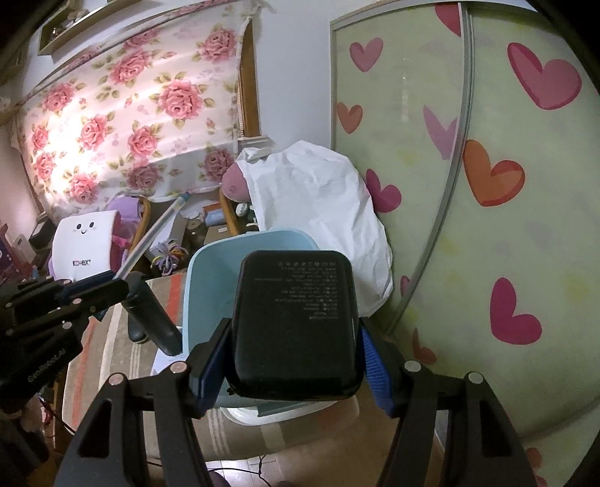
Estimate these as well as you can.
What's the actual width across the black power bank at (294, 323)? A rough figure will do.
The width of the black power bank at (294, 323) is 0.06 metres.
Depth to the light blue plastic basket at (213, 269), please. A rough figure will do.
The photo places the light blue plastic basket at (213, 269) at a depth of 0.48 metres.
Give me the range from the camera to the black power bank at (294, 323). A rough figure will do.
The camera's distance to the black power bank at (294, 323) comes out to 0.10 metres.
